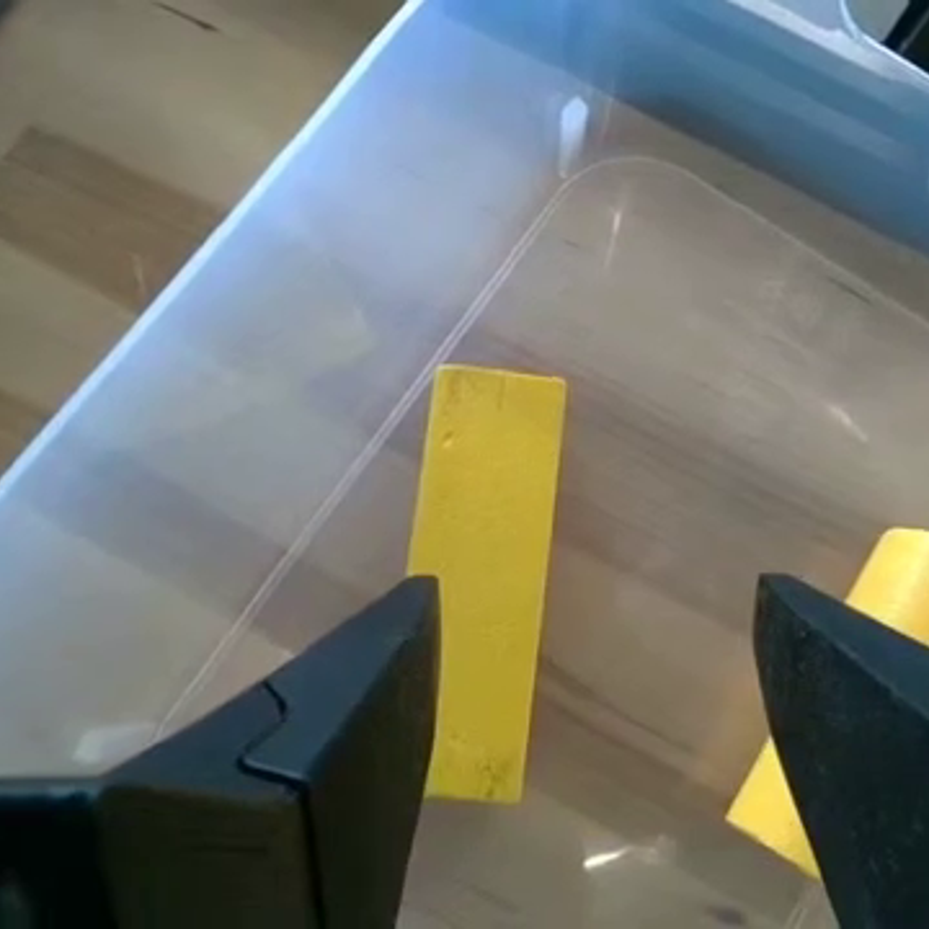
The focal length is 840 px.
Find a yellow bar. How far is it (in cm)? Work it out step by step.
Location: (486, 512)
Edge pixels: (452, 795), (500, 372)
Size in the image = √((500 − 452)² + (795 − 372)²) = 426 px
Real size ≈ 7.5 cm
Depth = focal length × real size / size in the image = 840 × 7.5 / 426 = 14.8 cm
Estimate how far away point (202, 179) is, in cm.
18.3
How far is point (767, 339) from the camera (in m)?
0.179
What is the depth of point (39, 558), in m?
0.164
